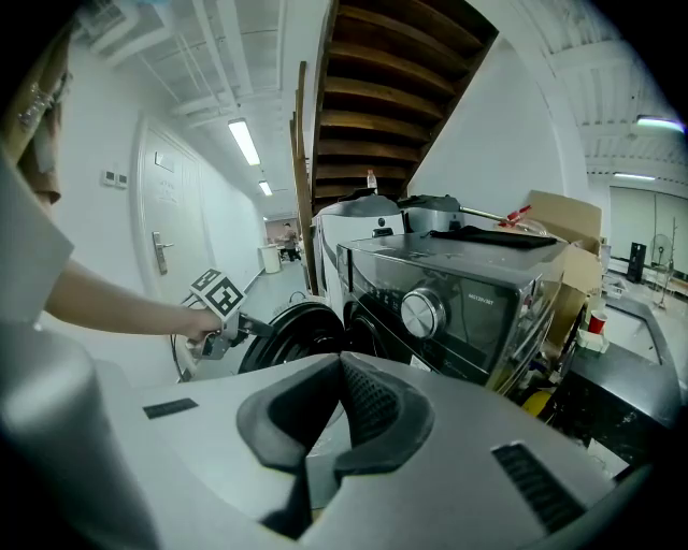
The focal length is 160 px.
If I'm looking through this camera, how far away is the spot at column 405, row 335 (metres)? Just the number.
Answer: 0.243
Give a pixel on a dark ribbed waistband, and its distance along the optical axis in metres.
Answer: not in view
